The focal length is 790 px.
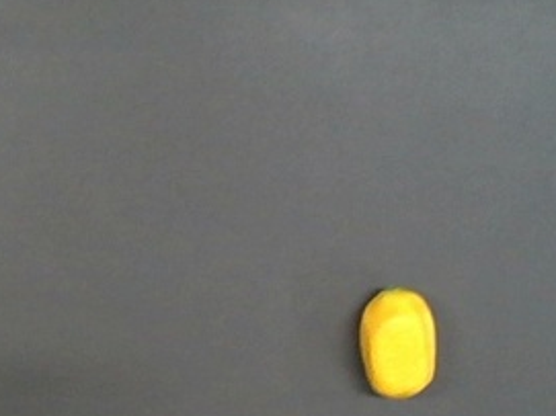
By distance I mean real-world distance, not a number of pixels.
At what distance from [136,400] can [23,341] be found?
98 millimetres

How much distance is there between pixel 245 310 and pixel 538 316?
21.5cm

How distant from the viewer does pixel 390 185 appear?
1.928 feet

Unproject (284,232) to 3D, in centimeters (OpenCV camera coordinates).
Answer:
(0.3, 1.9, 58.5)

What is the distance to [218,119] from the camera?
575 mm

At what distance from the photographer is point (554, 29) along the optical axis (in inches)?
23.08

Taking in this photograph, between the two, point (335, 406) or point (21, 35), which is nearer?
point (21, 35)

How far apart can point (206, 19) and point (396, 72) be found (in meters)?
0.139

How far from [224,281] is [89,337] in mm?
111

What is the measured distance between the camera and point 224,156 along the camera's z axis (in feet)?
1.896

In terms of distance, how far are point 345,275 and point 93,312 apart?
0.623 ft

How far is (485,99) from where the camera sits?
58.7cm

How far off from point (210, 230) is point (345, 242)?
0.099 metres

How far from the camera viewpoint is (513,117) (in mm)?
589

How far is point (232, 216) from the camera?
582 millimetres

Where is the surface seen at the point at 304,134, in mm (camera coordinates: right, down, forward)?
(17, -52, 580)

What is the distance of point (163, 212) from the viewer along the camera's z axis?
578mm

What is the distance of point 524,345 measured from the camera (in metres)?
0.604

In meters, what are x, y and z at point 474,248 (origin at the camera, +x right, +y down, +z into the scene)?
(0.141, 0.031, 0.596)
